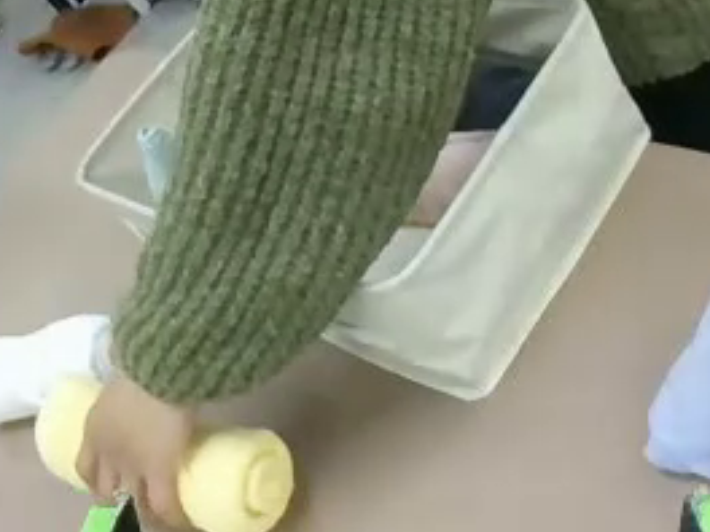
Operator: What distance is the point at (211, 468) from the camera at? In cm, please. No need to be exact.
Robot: 66
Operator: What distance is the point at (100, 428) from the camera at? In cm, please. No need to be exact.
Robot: 68
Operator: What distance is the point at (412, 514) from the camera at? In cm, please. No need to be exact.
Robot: 67
